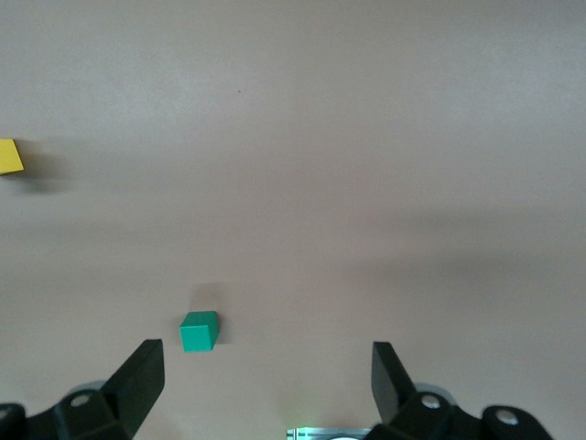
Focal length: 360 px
closest to cam between pixel (189, 353) and pixel (3, 169)?
Answer:
Should be pixel (3, 169).
Depth reading at pixel (124, 59), in mm?
Answer:
527 millimeters from the camera.
Measure how far pixel (189, 353) and pixel (124, 59) are from each other. Answer in mm.
Answer:
Best guess: 504 millimeters.
i need the depth for pixel (65, 324)
Answer in mm.
Answer:
Close to 636 millimeters.
What's the z-distance of pixel (562, 335) from the camera, in mm?
Answer:
About 628 millimeters.
Looking at this photo, what's the depth of pixel (3, 282), in mm?
Answer:
Around 617 millimeters.
What's the distance to pixel (211, 223) from the camera position, in mm?
Answer:
I'd say 587 millimeters.
What's the spatial distance between pixel (65, 324) and pixel (562, 335), in mm?
Answer:
That's roughly 895 millimeters.
